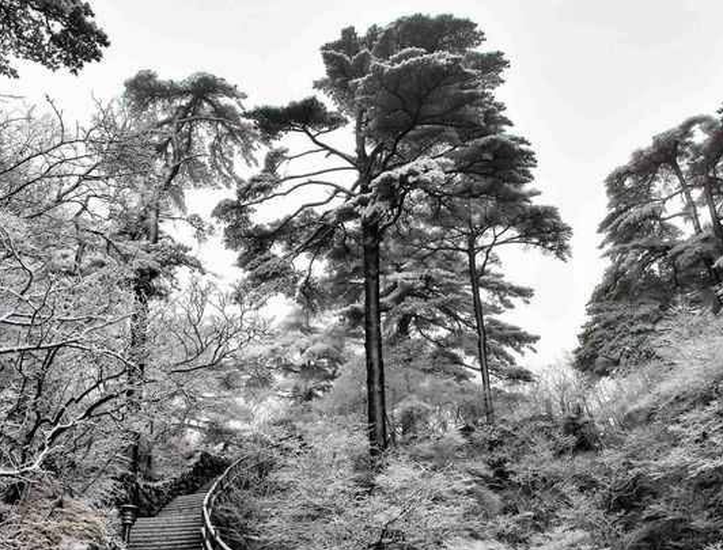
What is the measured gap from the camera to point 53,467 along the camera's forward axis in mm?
8284

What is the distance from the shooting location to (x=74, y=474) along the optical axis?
8921 mm

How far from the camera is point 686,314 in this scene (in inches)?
613

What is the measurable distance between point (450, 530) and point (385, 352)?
7.67 m

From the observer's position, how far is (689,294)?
19641 mm

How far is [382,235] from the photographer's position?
14.3 m

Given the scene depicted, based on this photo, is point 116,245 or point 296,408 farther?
point 296,408

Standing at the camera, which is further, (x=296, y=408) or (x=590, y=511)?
(x=296, y=408)

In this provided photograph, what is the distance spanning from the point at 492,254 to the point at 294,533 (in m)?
13.4

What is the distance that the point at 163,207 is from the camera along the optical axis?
49.6 ft

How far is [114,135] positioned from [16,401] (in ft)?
13.6

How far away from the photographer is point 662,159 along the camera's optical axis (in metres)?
19.4

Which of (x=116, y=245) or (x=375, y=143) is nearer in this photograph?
(x=116, y=245)

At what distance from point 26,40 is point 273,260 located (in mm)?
7558

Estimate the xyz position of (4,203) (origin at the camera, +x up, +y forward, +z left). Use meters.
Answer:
(1.00, 7.62, 4.87)

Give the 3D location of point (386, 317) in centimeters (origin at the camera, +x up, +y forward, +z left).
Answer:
(-145, 1931, -90)

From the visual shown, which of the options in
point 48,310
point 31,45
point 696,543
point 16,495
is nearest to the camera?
point 48,310

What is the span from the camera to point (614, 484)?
12.8 m

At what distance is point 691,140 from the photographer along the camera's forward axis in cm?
1875

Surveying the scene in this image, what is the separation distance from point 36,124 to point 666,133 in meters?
18.7

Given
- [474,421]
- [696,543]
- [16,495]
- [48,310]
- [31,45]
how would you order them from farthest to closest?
[474,421]
[696,543]
[31,45]
[16,495]
[48,310]

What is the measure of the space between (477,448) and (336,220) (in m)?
7.62

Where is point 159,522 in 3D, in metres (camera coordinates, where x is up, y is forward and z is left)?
(-6.21, 14.19, 5.06)
